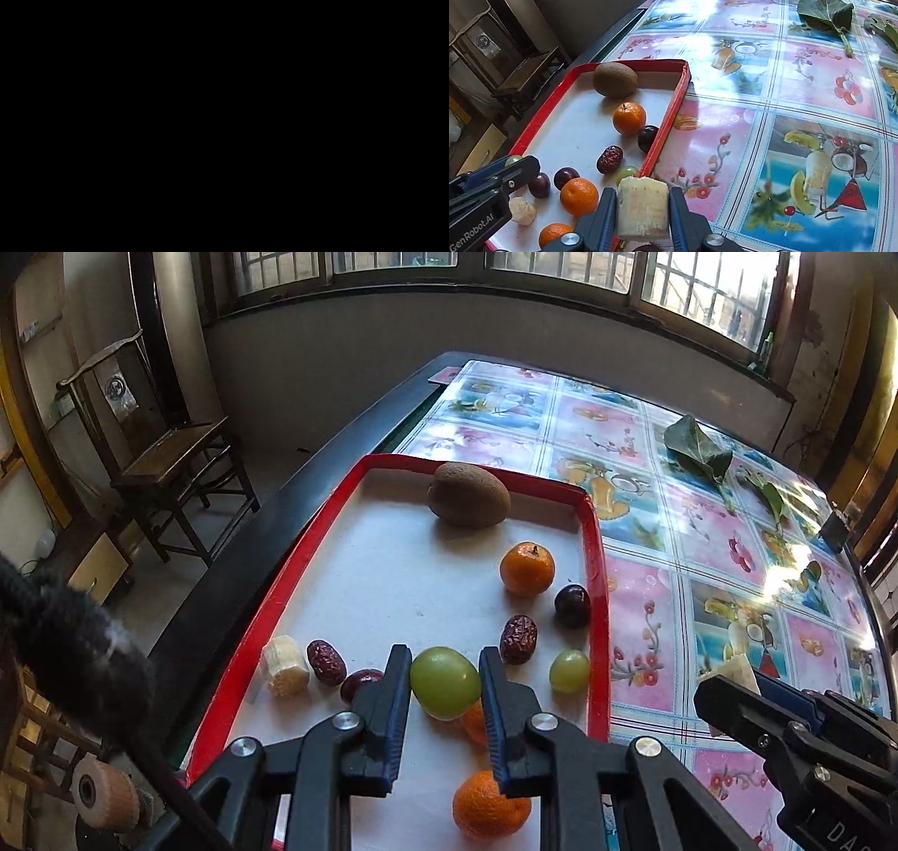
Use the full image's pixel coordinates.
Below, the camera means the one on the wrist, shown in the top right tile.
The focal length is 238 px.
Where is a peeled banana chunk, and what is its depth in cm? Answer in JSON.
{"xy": [642, 207], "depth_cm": 10.8}
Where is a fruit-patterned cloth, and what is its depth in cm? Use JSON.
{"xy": [817, 121], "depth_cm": 18.9}
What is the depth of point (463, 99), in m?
1.505
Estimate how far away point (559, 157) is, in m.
0.286
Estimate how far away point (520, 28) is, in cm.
148.3
